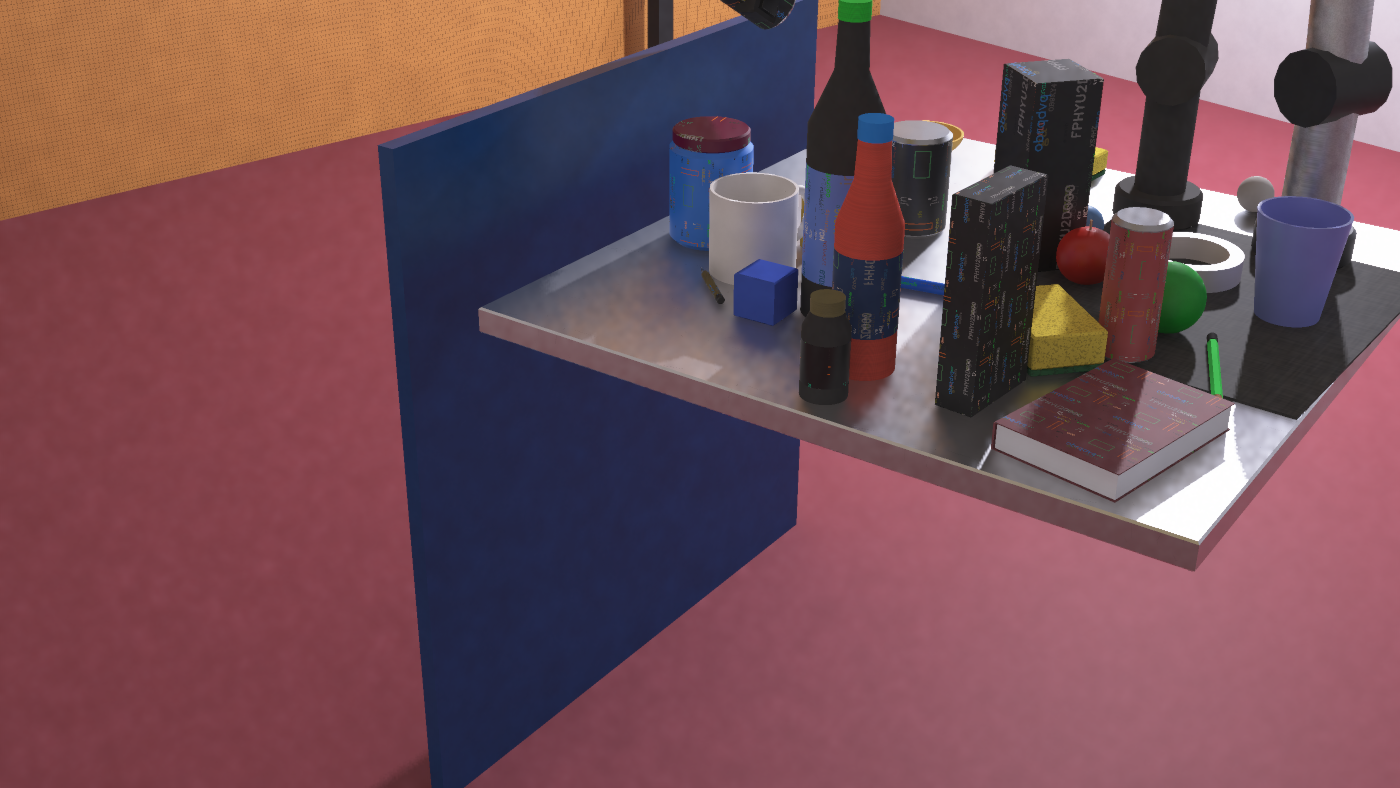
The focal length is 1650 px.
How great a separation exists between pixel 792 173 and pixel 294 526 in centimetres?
100.1

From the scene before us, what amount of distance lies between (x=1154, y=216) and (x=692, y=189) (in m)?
0.48

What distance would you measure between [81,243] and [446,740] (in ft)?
6.52

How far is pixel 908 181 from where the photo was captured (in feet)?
5.67

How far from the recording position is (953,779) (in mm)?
1976

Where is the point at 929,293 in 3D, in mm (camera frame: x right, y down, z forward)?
(227, -99, 1633)

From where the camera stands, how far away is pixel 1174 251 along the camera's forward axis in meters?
1.71

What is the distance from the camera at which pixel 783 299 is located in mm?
1562

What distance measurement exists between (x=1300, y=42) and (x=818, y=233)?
309.0cm

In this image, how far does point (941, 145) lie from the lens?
1.72 m

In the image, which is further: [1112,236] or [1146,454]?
[1112,236]

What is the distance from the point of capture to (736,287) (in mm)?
1565

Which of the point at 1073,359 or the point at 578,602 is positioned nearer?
the point at 1073,359

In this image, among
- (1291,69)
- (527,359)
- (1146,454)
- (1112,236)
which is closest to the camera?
(1146,454)

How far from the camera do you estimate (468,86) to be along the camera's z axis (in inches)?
167.98

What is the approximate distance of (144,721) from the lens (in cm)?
205.9

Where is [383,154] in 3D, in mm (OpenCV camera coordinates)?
(-302, -229, 1576)

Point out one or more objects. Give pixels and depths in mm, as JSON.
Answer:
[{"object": "ball", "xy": [1254, 192], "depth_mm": 1818}, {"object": "cup", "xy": [1297, 257], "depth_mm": 1522}]
